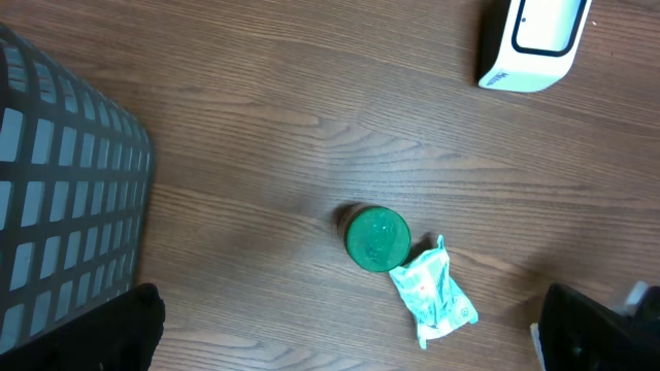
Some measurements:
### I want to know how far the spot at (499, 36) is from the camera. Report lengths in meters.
0.378 meters

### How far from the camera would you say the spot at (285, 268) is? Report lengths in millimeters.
411 millimeters

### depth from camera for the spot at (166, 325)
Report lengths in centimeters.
40.1 centimeters

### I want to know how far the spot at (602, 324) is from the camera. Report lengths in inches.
2.8 inches

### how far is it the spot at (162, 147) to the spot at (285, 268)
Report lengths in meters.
0.208 meters

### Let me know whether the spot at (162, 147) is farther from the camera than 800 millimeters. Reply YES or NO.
NO

